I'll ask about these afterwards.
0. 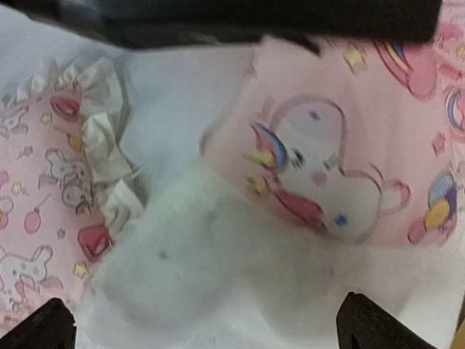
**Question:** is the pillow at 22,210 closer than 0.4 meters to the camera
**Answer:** yes

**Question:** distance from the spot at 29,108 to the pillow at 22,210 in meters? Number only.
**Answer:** 0.093

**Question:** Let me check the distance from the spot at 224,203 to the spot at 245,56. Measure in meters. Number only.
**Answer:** 0.159

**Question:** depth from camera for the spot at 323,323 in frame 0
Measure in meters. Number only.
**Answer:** 0.233

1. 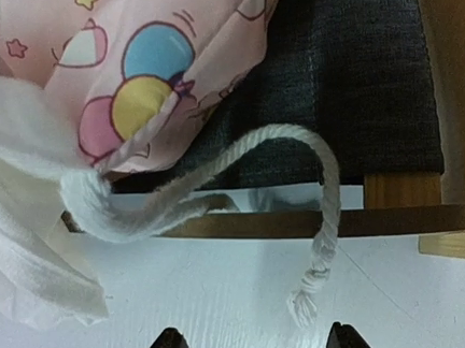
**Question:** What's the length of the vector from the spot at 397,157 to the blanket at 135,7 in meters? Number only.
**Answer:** 0.108

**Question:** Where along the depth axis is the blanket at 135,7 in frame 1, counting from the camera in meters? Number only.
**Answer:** 0.063

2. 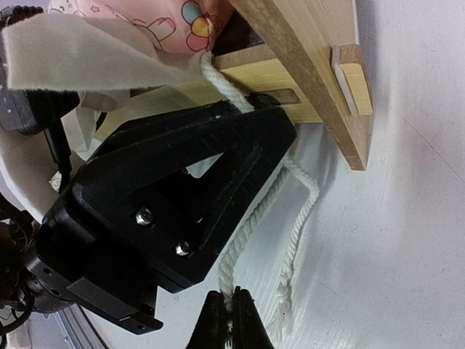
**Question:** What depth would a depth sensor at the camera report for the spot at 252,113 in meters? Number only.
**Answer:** 0.090

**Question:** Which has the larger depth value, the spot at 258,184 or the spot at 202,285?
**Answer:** spot at 202,285

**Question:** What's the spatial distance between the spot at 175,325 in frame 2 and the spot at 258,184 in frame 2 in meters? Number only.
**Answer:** 0.178

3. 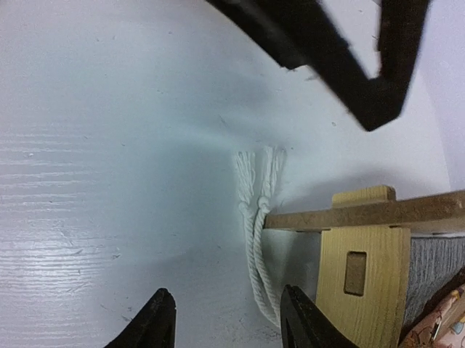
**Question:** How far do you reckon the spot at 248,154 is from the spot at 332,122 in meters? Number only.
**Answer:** 0.106

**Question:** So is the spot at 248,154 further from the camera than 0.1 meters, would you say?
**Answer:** yes

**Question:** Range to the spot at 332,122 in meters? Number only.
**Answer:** 0.226

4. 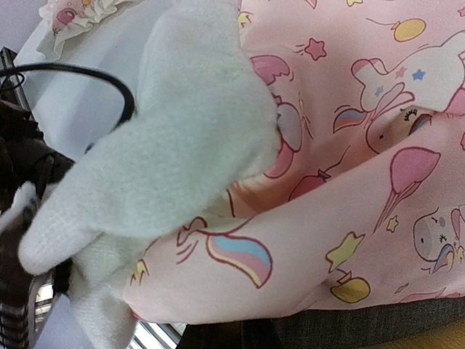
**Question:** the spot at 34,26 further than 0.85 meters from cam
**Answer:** no

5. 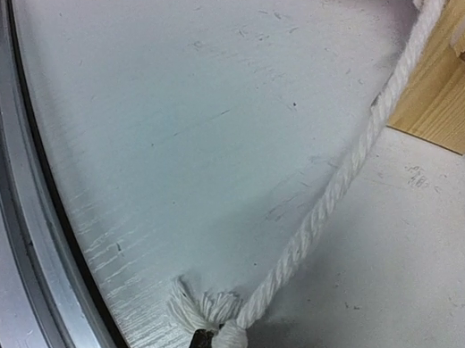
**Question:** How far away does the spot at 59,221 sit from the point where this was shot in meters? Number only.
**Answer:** 0.108

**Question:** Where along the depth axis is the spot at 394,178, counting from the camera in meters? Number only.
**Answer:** 0.127

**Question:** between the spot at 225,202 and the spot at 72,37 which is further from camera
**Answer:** spot at 72,37

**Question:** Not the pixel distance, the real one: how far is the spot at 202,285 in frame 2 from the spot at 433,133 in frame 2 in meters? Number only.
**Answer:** 0.207

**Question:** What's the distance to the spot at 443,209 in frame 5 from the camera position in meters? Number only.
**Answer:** 0.122

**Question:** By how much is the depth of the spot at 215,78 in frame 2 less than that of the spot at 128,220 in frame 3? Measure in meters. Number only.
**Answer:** 0.039

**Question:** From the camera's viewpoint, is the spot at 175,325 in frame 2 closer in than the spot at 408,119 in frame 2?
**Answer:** no

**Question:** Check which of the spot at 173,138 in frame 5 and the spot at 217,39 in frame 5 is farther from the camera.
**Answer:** spot at 217,39 in frame 5

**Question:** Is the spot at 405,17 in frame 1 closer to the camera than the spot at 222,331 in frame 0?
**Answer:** yes

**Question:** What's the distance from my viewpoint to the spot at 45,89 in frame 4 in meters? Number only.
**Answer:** 0.315

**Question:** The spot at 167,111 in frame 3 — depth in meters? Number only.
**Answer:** 0.159

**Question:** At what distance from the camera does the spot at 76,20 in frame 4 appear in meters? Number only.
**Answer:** 0.275

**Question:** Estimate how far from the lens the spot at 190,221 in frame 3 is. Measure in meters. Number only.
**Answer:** 0.152

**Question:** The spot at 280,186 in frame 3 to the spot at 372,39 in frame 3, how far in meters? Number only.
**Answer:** 0.348

